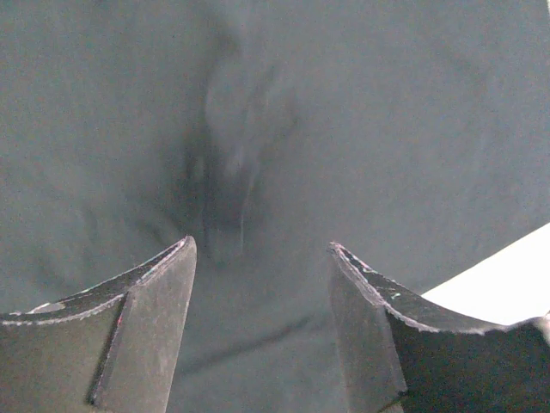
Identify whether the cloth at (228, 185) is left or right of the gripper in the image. Looks like left.
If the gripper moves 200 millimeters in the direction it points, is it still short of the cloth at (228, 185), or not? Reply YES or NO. NO
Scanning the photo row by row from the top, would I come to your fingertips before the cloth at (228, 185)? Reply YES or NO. NO.
